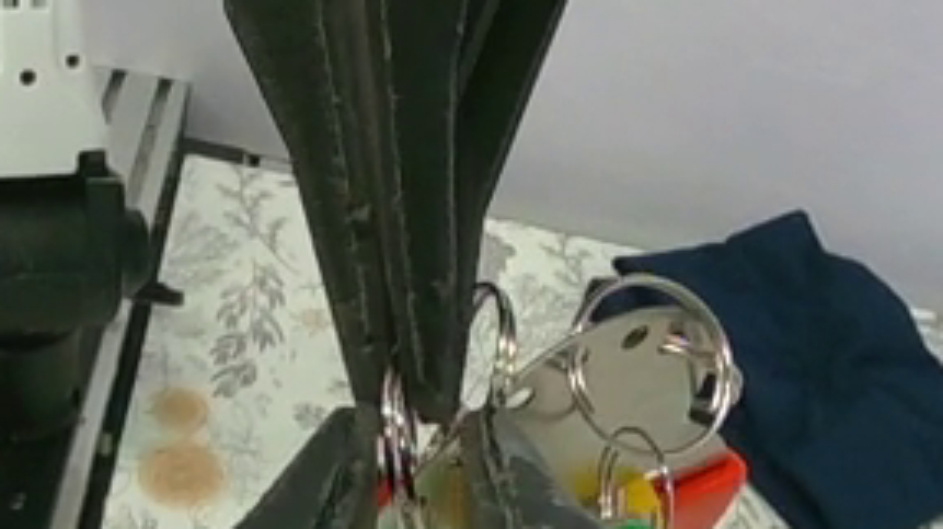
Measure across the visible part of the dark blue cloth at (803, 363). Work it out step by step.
Actual size ≈ 20.5 cm
Endpoints: (707, 244), (928, 518)
Apparent size = √((928 − 707)² + (518 − 244)²) = 352 px
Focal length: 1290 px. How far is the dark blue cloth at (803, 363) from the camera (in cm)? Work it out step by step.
Distance from the camera = focal length × actual size ÷ apparent size = 1290 × 20.5 ÷ 352 = 75.1 cm
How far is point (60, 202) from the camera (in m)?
0.492
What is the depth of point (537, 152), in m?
0.869
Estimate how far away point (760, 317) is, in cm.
75.0
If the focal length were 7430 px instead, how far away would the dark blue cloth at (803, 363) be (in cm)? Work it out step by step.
Distance from the camera = focal length × actual size ÷ apparent size = 7430 × 20.5 ÷ 352 = 432.7 cm
